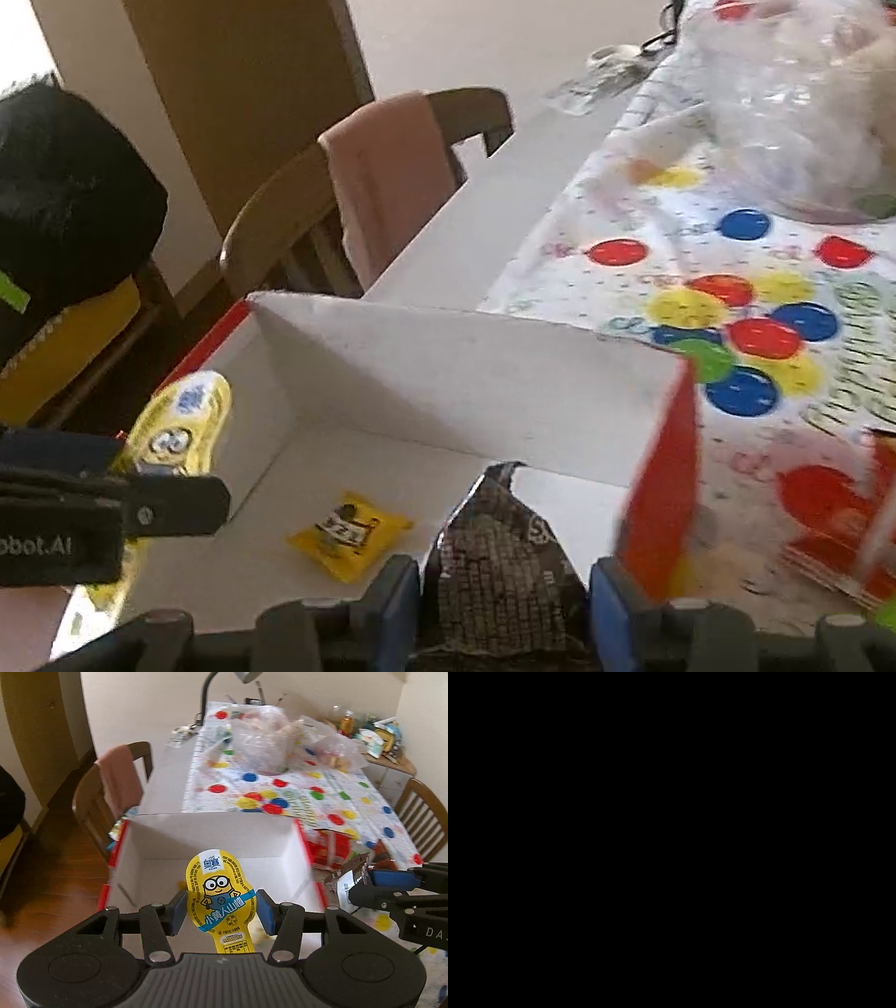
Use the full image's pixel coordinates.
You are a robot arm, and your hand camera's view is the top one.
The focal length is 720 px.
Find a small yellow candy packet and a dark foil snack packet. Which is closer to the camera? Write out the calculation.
Small yellow candy packet: at (349, 532), depth ≈ 38.6 cm
Dark foil snack packet: at (503, 579), depth ≈ 13.7 cm
Depths: 13.7 < 38.6
Closer: dark foil snack packet
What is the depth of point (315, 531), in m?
0.401
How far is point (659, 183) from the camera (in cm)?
63.6
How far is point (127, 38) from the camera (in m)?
1.702
